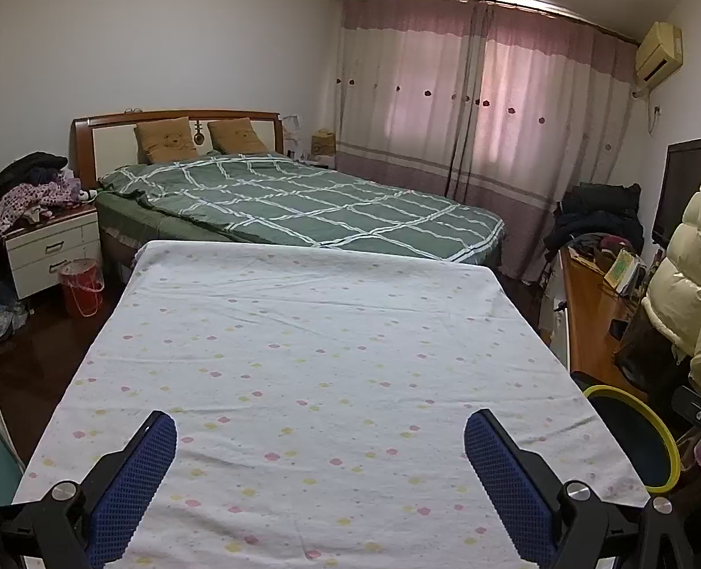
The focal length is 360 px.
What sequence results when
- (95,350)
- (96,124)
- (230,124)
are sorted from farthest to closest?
(230,124) → (96,124) → (95,350)

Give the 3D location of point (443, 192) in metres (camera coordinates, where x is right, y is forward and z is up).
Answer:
(0.870, 3.190, 0.867)

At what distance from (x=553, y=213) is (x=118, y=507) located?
3.23 metres

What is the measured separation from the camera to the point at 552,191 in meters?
2.67

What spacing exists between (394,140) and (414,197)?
4.040 ft

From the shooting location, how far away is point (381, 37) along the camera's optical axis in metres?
3.00

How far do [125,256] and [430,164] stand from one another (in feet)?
8.80

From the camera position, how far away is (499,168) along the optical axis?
9.486 feet

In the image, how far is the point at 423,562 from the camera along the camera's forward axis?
7.39 inches

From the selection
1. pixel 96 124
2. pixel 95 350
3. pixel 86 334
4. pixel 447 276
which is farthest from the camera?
pixel 96 124

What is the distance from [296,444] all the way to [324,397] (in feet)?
0.21

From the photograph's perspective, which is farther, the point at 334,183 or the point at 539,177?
the point at 539,177

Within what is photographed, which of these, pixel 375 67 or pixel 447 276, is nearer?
pixel 447 276

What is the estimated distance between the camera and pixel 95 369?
28.9cm

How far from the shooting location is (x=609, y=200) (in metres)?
2.18

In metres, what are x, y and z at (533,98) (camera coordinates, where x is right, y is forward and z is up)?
(1.629, 2.527, 1.649)

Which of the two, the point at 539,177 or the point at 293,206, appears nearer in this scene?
the point at 293,206

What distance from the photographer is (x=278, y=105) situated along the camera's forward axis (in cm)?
309.4

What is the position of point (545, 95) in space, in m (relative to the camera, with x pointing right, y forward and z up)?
(1.721, 2.458, 1.668)

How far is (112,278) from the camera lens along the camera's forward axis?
1.74 metres

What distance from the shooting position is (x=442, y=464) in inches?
10.73

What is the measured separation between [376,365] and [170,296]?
288mm

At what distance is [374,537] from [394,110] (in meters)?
3.59
